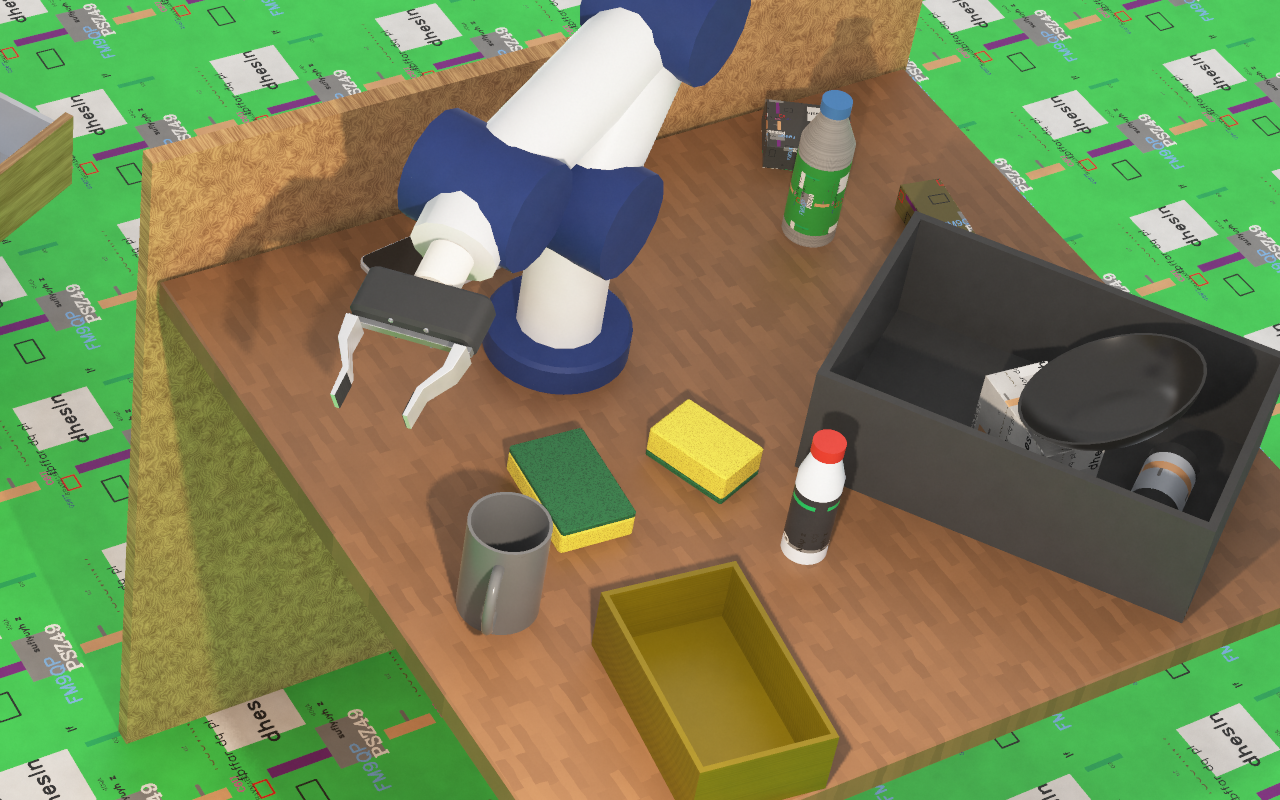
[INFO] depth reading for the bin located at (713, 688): 289 cm
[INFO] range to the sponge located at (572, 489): 300 cm
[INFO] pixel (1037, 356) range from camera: 324 cm
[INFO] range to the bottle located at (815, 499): 296 cm
